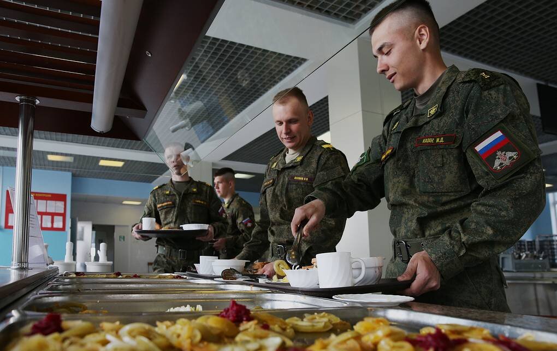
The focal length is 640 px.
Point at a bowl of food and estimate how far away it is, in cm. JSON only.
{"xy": [227, 264], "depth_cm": 196.0}
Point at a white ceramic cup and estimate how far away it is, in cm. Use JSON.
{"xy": [337, 269], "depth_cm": 131.5}
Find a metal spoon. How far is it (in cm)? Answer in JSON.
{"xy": [296, 248], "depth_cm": 169.8}
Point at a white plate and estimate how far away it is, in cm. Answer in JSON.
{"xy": [373, 299], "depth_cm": 112.3}
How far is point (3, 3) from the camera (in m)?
1.470
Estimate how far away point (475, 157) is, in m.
1.518
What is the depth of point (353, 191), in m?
1.934
